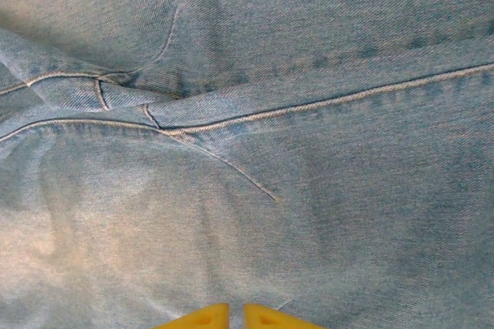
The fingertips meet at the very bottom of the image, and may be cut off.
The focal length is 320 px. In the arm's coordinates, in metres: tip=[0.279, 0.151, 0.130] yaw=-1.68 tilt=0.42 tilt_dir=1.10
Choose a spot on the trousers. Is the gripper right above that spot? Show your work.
Trousers: pixel (300, 162)
Where the gripper would land: (309, 201)
Offset right in the image ≈ -0.007 m
Offset up in the image ≈ 0.024 m
Image right, in the arm's axes = (cos(yaw), sin(yaw)) = (cos(-1.68), sin(-1.68)) = (-0.109, -0.994)
Image up, in the arm's axes = (-sin(yaw), cos(yaw)) = (0.994, -0.109)
Move = offset right × image right + offset up × image up = -0.007 × (-0.109, -0.994) + 0.024 × (0.994, -0.109) = (0.025, 0.004) m
Goal = tip + move = (0.279, 0.151) + (0.025, 0.004) = (0.304, 0.155) m
Distance to move = √(0.025² + 0.004²) = 0.025 m
Lined up (within 0.02 m)? 0.025 ≥ 0.02, so no
